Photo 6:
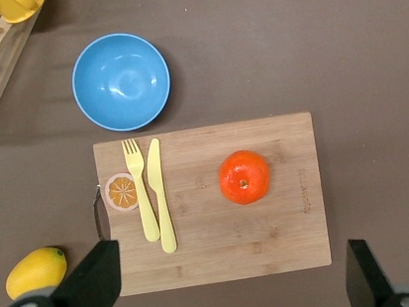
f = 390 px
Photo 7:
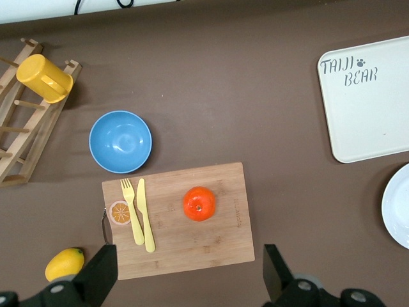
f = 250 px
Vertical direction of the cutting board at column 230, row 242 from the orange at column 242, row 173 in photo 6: down
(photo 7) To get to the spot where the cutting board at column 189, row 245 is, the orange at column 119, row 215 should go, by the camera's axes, 6.4 inches to the right, 2.8 inches down and 0.3 inches forward.
